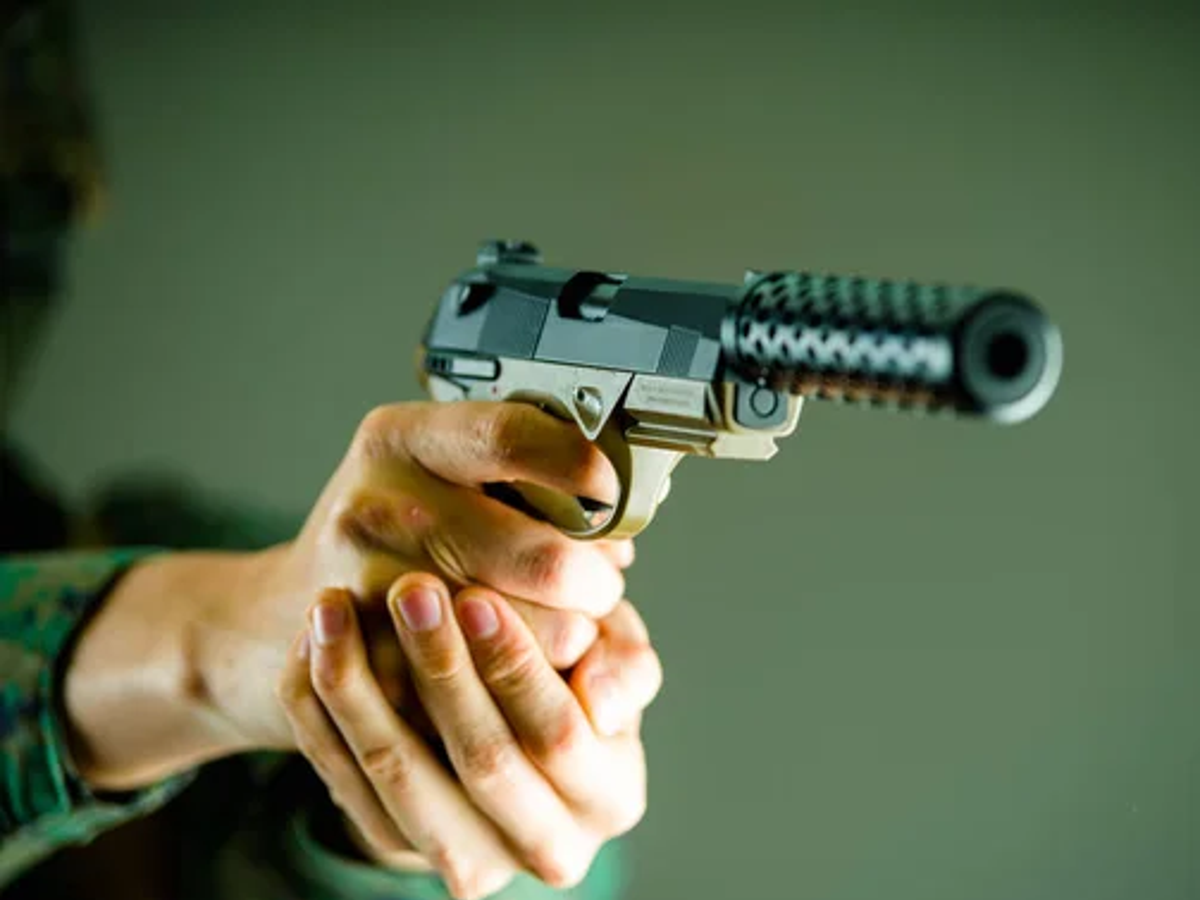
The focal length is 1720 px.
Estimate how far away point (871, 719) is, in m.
0.668
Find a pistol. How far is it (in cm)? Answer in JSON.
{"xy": [719, 361], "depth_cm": 46.0}
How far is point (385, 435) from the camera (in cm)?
54.4
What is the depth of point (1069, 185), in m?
0.596
